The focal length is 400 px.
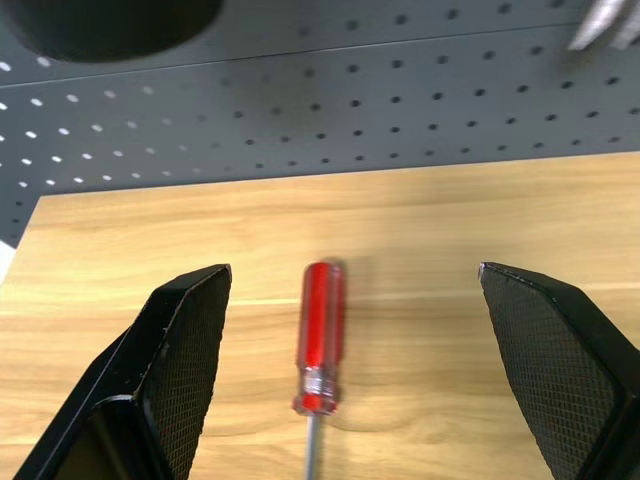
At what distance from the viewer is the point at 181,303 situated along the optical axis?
0.238 ft

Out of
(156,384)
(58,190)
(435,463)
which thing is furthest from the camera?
(58,190)

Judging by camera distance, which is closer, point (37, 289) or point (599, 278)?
point (599, 278)

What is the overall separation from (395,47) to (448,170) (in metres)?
0.091

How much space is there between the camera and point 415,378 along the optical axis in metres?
0.212

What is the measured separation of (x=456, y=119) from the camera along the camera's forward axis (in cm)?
27.0

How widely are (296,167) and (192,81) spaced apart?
0.101m

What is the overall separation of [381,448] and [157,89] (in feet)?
0.830

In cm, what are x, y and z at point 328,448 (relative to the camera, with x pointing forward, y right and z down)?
(20.0, 0.6, 10.5)

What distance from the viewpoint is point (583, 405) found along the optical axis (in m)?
0.064

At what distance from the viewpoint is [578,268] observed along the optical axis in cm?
23.1

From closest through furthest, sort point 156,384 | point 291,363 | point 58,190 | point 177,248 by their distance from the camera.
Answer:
point 156,384
point 291,363
point 177,248
point 58,190

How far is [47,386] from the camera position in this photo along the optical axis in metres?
0.242

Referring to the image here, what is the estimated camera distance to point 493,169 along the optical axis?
0.880 feet

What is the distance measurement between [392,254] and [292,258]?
0.214 ft

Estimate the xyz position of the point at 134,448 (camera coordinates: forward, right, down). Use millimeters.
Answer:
(60, -28, 32)

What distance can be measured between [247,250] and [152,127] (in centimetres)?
11.7

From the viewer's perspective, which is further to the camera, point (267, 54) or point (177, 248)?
point (177, 248)

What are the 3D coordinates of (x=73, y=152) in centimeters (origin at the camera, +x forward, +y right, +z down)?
(31.0, -19.4, -7.2)

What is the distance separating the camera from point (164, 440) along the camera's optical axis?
0.064 m

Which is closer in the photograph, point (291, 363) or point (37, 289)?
point (291, 363)

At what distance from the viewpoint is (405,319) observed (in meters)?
0.230

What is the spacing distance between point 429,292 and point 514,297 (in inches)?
6.01
